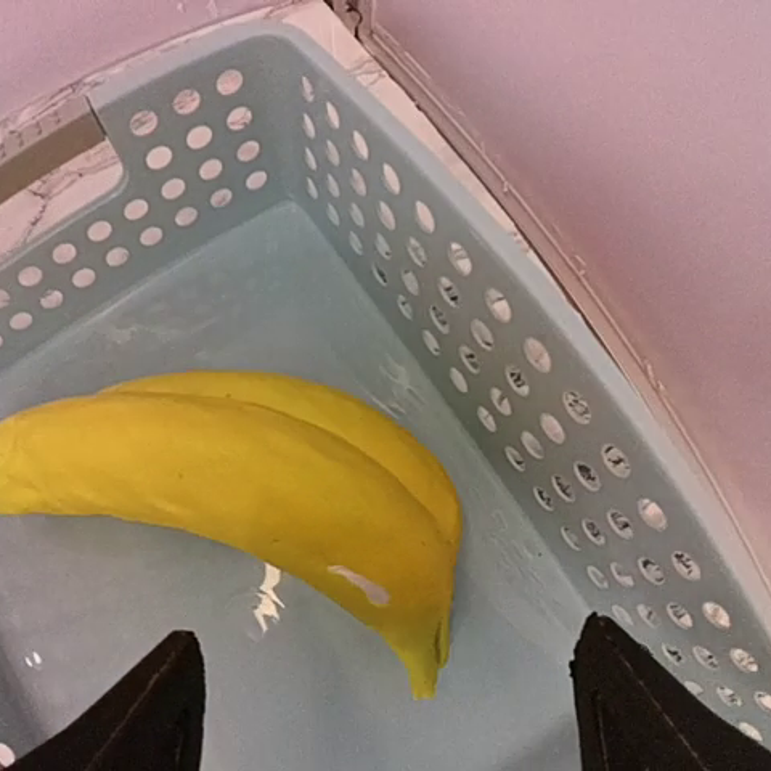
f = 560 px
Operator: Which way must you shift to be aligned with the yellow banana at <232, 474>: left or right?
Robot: left
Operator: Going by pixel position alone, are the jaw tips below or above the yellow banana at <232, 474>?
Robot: below
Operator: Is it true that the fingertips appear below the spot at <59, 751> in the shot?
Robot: no
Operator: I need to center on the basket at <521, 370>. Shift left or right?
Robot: right
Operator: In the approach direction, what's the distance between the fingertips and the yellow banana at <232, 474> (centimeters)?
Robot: 3.0
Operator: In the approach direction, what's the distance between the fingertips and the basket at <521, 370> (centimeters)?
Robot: 5.9
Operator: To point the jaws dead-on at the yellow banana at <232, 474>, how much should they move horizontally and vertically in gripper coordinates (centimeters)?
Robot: left 3.1; up 2.1
